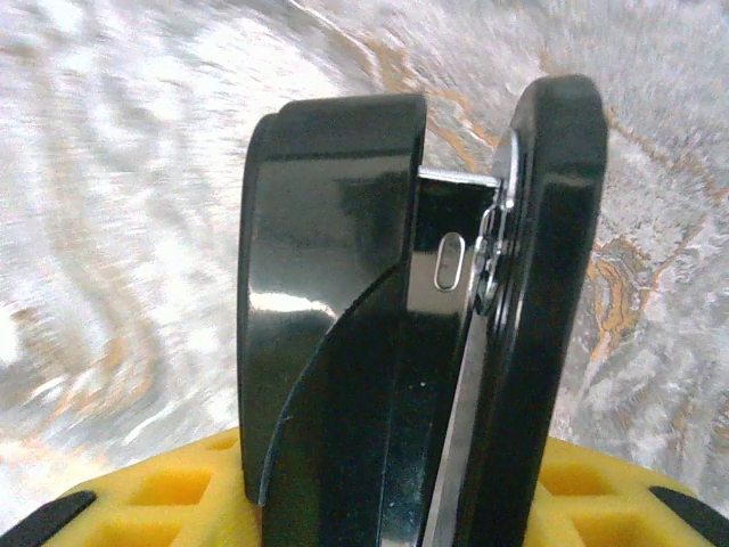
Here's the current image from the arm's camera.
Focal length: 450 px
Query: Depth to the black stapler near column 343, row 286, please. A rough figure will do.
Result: 59 millimetres.
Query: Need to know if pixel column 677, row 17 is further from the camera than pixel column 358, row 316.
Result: Yes.
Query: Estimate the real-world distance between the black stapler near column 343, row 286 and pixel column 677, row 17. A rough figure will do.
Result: 158 millimetres.
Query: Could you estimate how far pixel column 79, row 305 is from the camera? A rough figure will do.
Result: 139 millimetres.
